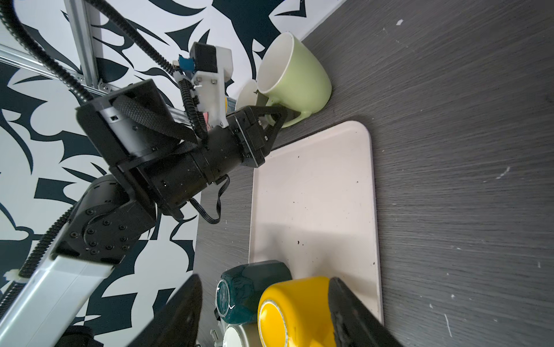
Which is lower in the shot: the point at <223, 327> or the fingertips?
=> the point at <223, 327>
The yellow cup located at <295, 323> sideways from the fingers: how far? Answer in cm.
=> right: 2.9
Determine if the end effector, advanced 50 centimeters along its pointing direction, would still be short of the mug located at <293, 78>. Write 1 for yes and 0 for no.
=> 0
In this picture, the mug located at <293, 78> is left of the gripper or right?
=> right
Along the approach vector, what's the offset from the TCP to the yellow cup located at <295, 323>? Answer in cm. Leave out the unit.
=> 5.4
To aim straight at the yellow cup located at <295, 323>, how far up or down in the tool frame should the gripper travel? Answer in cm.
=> down: 13.0
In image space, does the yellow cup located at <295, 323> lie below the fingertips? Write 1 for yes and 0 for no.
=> 1
